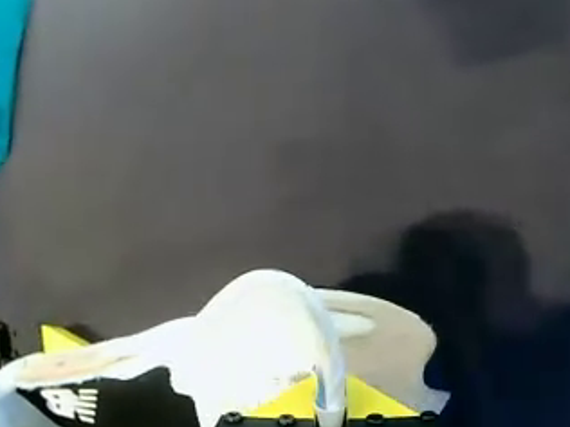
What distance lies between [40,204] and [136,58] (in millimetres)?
153

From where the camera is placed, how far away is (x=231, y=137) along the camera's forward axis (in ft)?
0.785

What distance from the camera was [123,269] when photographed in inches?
9.83

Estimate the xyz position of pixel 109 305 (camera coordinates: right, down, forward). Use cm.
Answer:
(-12.9, 6.4, 24.9)

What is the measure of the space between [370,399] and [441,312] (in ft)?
0.348

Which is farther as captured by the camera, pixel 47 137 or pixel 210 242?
pixel 47 137

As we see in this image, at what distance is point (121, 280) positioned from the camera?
24.9 cm

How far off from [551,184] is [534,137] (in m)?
0.029

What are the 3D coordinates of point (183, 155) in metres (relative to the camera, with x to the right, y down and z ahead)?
(-0.069, -0.039, 0.249)

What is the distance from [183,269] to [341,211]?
106 millimetres

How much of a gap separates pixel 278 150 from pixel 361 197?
2.29 inches

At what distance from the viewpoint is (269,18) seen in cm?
25.0

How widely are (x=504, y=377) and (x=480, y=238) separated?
0.078 m

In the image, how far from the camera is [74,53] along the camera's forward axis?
0.321 meters

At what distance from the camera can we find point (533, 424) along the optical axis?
0.500 ft

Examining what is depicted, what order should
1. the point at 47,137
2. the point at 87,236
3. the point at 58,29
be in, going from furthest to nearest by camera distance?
the point at 58,29 → the point at 47,137 → the point at 87,236

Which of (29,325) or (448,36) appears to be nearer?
(448,36)

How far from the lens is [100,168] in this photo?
27.4 cm

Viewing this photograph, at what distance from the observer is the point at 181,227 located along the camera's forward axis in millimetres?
239

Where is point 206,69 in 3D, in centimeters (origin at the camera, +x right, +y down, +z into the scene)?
(-5.8, -10.4, 25.7)

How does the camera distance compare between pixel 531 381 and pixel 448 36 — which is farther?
pixel 448 36

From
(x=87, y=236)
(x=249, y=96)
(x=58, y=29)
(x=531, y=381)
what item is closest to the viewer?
(x=531, y=381)

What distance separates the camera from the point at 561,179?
172mm
